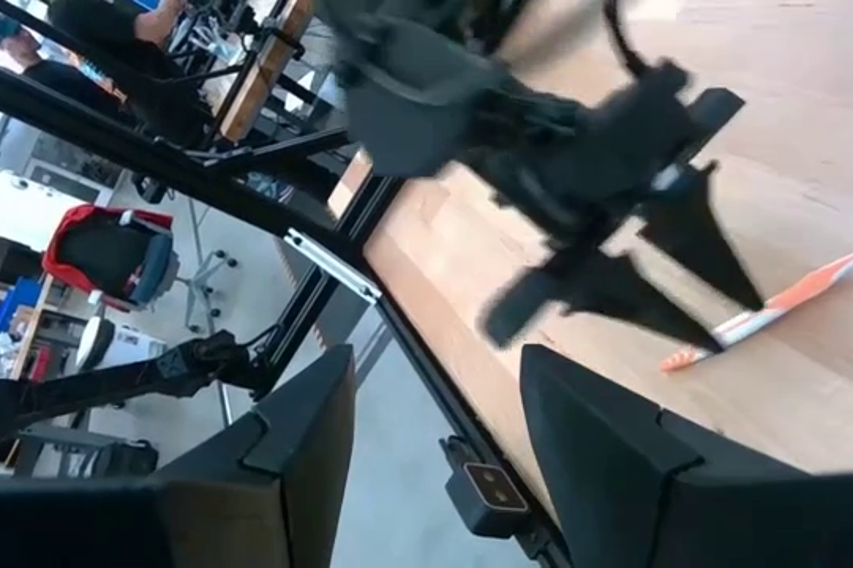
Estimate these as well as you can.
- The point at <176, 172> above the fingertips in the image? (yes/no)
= yes
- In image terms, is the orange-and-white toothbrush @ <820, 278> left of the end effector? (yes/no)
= no
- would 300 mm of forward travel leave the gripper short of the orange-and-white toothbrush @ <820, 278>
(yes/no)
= no
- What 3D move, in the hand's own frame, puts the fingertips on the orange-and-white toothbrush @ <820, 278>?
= right 236 mm, down 47 mm, forward 182 mm
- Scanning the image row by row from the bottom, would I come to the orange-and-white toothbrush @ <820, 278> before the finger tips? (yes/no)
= no
